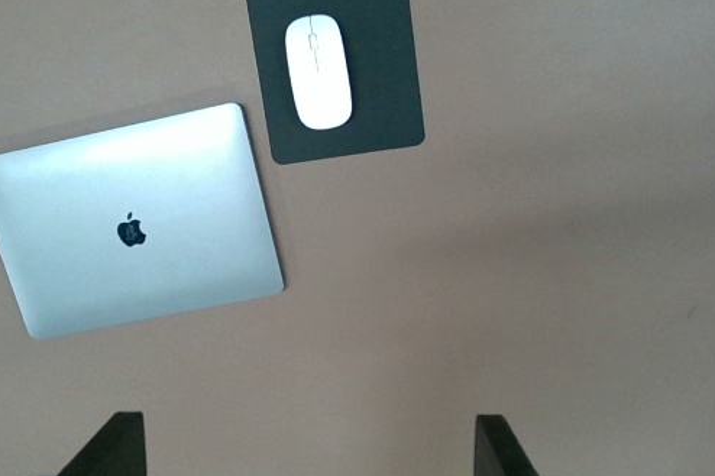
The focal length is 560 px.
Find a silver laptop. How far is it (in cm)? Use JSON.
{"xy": [139, 222], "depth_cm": 61.3}
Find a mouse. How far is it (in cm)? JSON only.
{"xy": [316, 55], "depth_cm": 56.2}
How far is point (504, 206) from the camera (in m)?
0.61
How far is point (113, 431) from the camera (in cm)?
13.6
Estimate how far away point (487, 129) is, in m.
0.59
